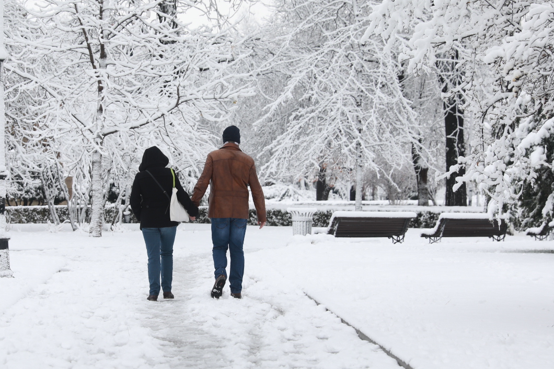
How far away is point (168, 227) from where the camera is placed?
976 centimetres

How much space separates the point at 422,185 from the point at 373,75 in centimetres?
1038

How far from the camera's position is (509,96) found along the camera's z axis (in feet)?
31.4

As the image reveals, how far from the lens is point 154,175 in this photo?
387 inches

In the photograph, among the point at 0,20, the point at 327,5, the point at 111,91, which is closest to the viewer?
the point at 0,20

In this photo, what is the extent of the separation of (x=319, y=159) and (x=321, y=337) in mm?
24663

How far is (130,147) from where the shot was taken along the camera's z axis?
22.5 m

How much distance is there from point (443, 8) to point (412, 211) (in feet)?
76.8

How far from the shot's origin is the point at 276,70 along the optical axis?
2994cm

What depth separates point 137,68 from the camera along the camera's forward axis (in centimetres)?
2144

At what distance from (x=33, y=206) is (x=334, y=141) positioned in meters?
13.6

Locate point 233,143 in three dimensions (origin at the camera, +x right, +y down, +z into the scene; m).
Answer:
(-0.59, -0.56, 10.26)

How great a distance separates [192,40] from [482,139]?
10.8 meters

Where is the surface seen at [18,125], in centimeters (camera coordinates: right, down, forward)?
(-842, -194, 2415)

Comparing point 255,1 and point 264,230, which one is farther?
point 264,230

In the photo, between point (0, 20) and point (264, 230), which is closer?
point (0, 20)

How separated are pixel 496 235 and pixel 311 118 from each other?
8.47m

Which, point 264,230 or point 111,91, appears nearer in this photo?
point 111,91

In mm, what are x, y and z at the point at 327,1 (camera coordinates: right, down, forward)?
(1837, -6720, 28278)

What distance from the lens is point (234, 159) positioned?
10167 millimetres

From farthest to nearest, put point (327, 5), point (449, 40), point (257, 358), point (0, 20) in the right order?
point (327, 5)
point (0, 20)
point (449, 40)
point (257, 358)

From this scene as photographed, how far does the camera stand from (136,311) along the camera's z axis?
8798mm

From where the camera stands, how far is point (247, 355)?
256 inches
